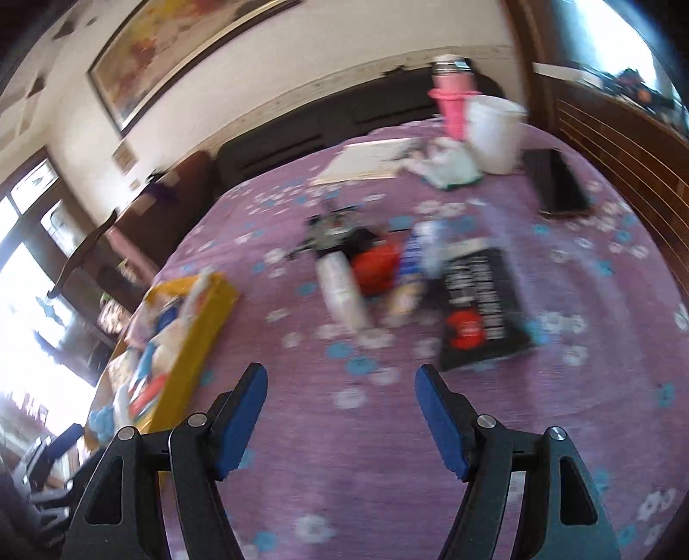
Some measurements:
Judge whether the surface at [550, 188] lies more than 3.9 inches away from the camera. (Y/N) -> Y
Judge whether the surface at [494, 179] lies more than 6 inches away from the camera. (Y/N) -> Y
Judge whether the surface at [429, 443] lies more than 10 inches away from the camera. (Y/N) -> N
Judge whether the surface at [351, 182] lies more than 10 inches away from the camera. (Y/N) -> Y
